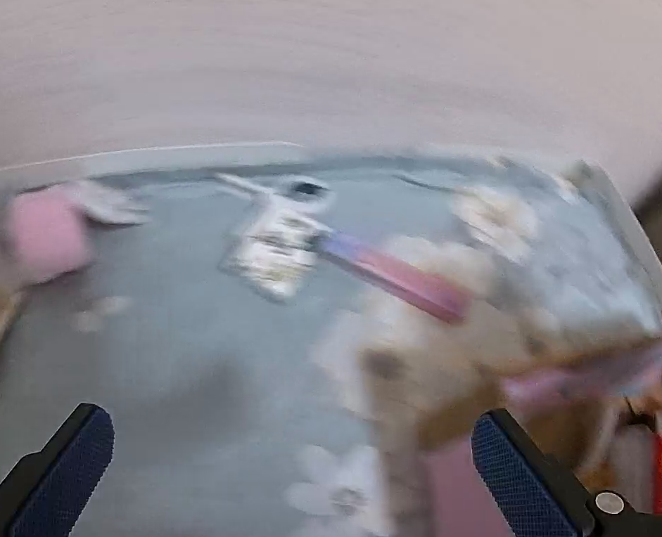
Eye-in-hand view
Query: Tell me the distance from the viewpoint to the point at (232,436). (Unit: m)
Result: about 0.247 metres
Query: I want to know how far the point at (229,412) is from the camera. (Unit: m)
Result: about 0.255 metres
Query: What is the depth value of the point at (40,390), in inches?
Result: about 9.0 inches
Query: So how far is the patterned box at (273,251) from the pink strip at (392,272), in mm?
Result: about 97 millimetres
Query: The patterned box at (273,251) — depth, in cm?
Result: about 33.0 centimetres
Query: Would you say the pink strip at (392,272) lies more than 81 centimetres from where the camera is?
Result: no
